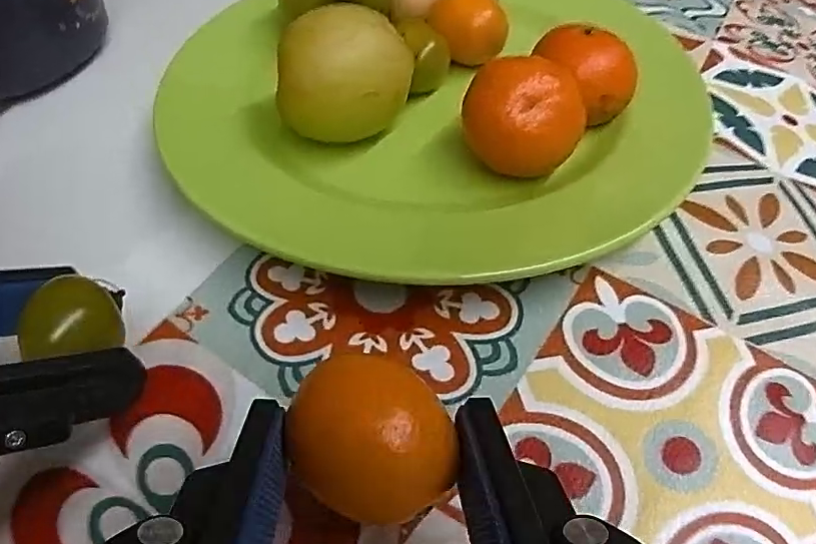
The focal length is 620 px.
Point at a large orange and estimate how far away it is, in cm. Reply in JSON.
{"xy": [369, 439], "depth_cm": 10.3}
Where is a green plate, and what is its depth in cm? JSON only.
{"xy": [402, 204], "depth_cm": 20.0}
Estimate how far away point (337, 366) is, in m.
0.115
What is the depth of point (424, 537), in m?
0.137
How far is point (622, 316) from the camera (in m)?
0.174
